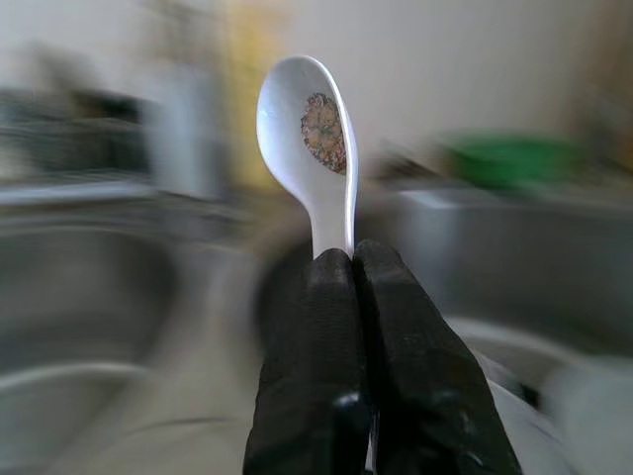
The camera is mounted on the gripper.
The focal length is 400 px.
Q: I want the one farther from the camera, the white spoon at x=306, y=130 or pixel x=446, y=210.
A: pixel x=446, y=210
Q: I'd like the distance from the camera to pixel x=213, y=175. Measure in inches.
A: 15.7
Q: Guess how far pixel x=218, y=61 is from the lens. Measure in inches.
A: 15.1
Q: Which sits in front relative to the camera, pixel x=249, y=82 or pixel x=612, y=412?
A: pixel x=612, y=412
Q: From where this photo was taken, how far away is pixel x=40, y=375 in inches?
A: 14.1
Q: How far is the white spoon at x=306, y=130 away from pixel x=612, y=412 in inches?
A: 12.4
Q: How far off is pixel x=4, y=133 from whoever took this picture in inches?
A: 14.5
Q: What's the distance between pixel x=40, y=375 and pixel x=213, y=175 in inches?
A: 9.4
